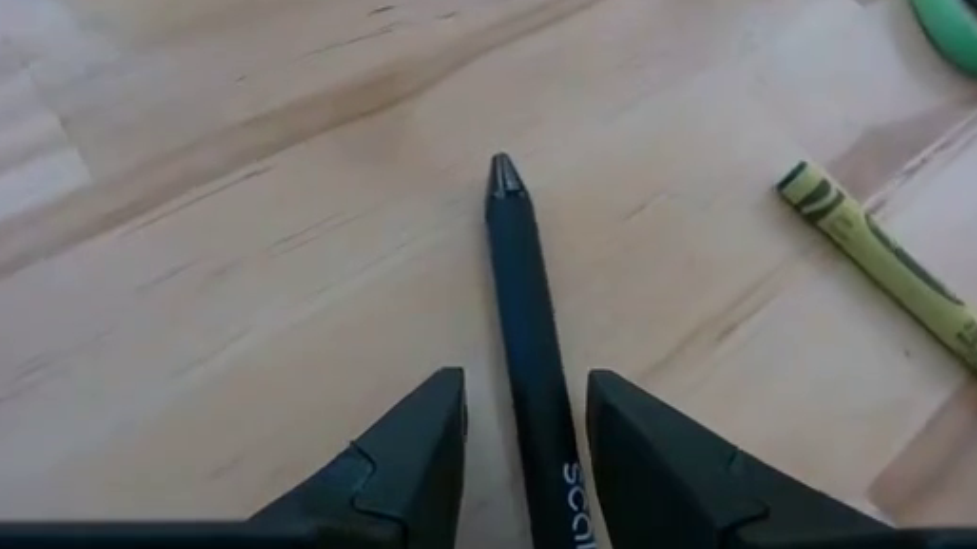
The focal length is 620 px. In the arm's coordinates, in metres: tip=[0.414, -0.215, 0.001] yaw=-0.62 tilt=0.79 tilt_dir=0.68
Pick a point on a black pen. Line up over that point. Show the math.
Black pen: pixel (536, 405)
Where the gripper would land: (529, 404)
Error right in the picture ≈ 0.001 m
Error up in the picture ≈ 0.000 m
Picture right, in the arm's axes = (cos(yaw), sin(yaw)) = (cos(-0.62), sin(-0.62)) = (0.814, -0.581)
Picture up, in the arm's axes = (-sin(yaw), cos(yaw)) = (0.581, 0.814)
Move = error right · picture right + error up · picture up = 0.001 · (0.814, -0.581) + 0.000 · (0.581, 0.814) = (0.001, -0.001) m
Goal = tip + move = (0.414, -0.215) + (0.001, -0.001) = (0.415, -0.216) m
Distance to move = √(0.001² + (-0.001)²) = 0.001 m
Lined up before the move (within 0.02 m)? 0.001 < 0.02, so yes
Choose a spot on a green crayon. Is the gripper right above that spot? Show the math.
Green crayon: pixel (917, 301)
Where the gripper would land: (529, 404)
Error right in the picture ≈ 0.095 m
Error up in the picture ≈ 0.029 m
Picture right, in the arm's axes = (cos(yaw), sin(yaw)) = (cos(-0.62), sin(-0.62)) = (0.814, -0.581)
Picture up, in the arm's axes = (-sin(yaw), cos(yaw)) = (0.581, 0.814)
Move = error right · picture right + error up · picture up = 0.095 · (0.814, -0.581) + 0.029 · (0.581, 0.814) = (0.094, -0.032) m
Goal = tip + move = (0.414, -0.215) + (0.094, -0.032) = (0.508, -0.247) m
Distance to move = √(0.094² + (-0.032)²) = 0.099 m
Lined up (within 0.02 m)? 0.099 ≥ 0.02, so no
